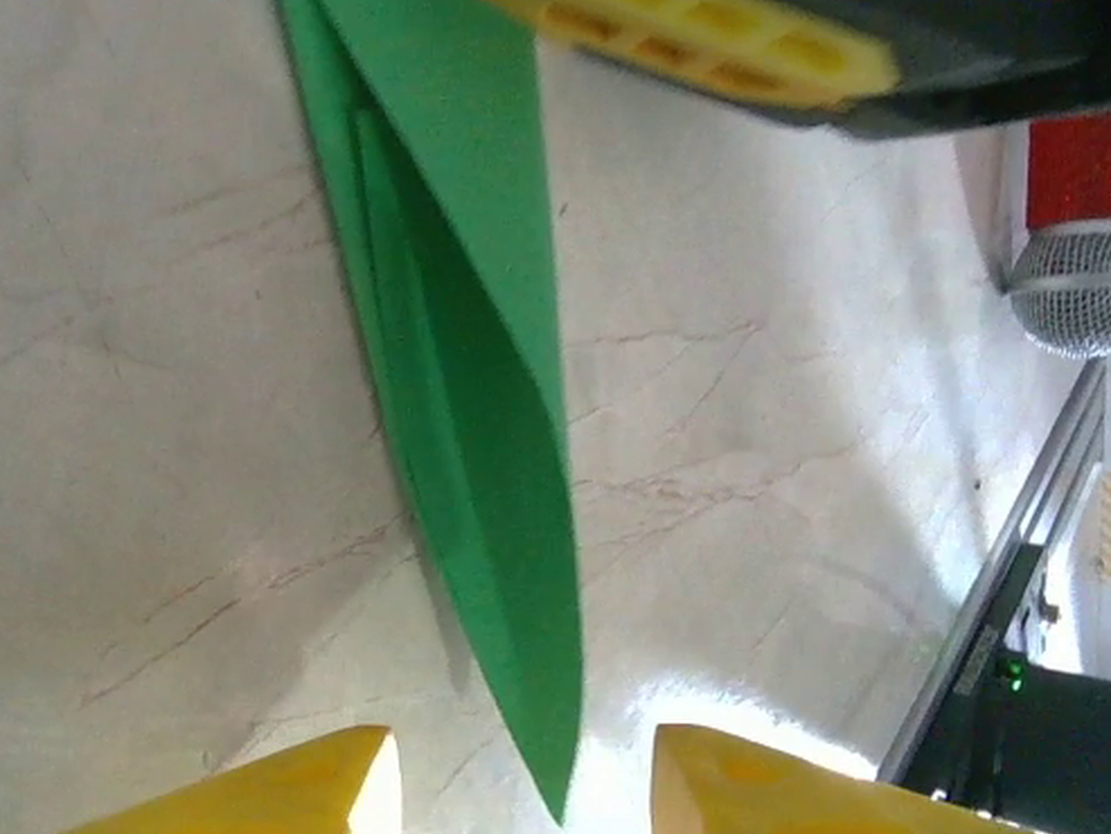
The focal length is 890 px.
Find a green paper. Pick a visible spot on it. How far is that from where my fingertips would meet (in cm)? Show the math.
Where the fingertips would meet: at (524, 772), depth ≈ 9.3 cm
Green paper: at (418, 80), depth ≈ 10.5 cm
Ahead = object depth - fingertip depth = 10.5 - 9.3 = 1.2 cm
Right of the fingertips ≈ -1.3 cm
Down from the fingertips ≈ -7.8 cm
Straight-line distance = √(ahead² + right² + down²) = √(1.2² + (-1.3)² + (-7.8)²) = 8.0 cm
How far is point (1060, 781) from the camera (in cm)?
30.8
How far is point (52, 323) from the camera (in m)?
0.081
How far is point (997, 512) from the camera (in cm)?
36.8
